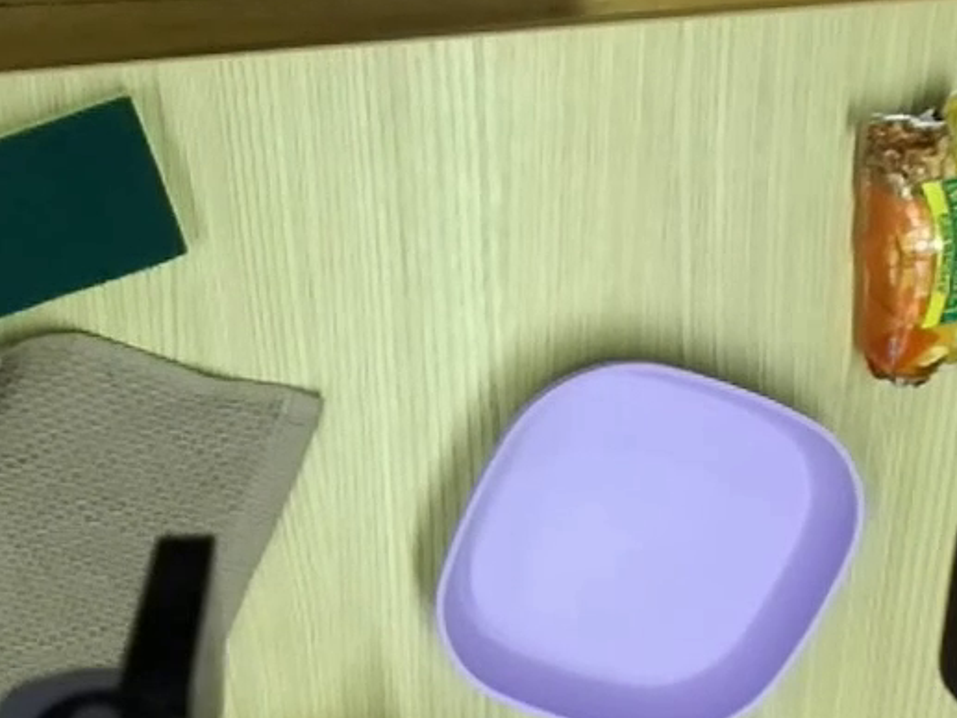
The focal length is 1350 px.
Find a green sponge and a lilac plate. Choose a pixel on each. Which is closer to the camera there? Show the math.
Green sponge: at (32, 213), depth ≈ 55.6 cm
Lilac plate: at (654, 537), depth ≈ 65.4 cm
Depths: 55.6 < 65.4
Closer to the camera: green sponge
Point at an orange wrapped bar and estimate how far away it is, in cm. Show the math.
Pixel: (917, 241)
Edges: (914, 110), (914, 383)
Apparent size = 383 - 110 = 273 px
True size ≈ 12.1 cm
Distance = focal length × true size / apparent size = 1350 × 12.1 / 273 = 59.8 cm
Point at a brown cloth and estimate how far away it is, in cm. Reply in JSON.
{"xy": [60, 520], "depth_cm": 62.5}
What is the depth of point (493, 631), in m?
0.666
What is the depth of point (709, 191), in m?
0.593
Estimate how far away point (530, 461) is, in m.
0.634
